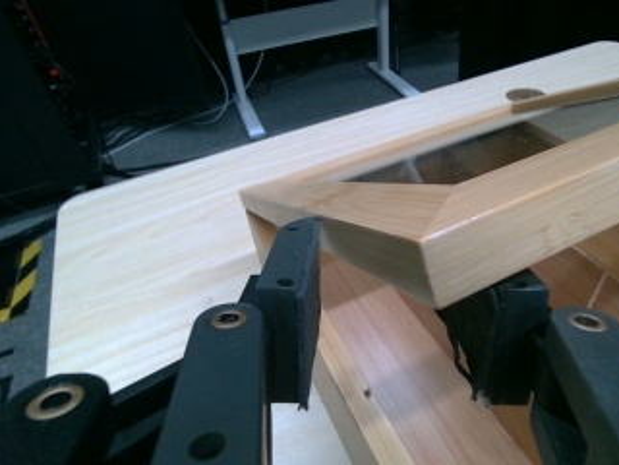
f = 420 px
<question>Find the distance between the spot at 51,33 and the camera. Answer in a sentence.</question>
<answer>Along the camera's viewing axis, the spot at 51,33 is 1.81 meters out.</answer>
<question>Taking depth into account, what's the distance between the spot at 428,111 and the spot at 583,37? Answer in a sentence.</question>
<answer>The 3D distance between the spot at 428,111 and the spot at 583,37 comes to 1.19 meters.</answer>
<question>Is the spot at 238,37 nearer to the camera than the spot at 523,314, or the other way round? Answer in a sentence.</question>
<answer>Looking at the spot at 523,314 and the spot at 238,37, what sits nearer the lens is the spot at 523,314.</answer>
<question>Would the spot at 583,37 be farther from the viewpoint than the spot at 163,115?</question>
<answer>Nope</answer>
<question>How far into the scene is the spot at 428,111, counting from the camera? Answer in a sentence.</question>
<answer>From where the picture was taken, the spot at 428,111 is about 0.51 meters away.</answer>
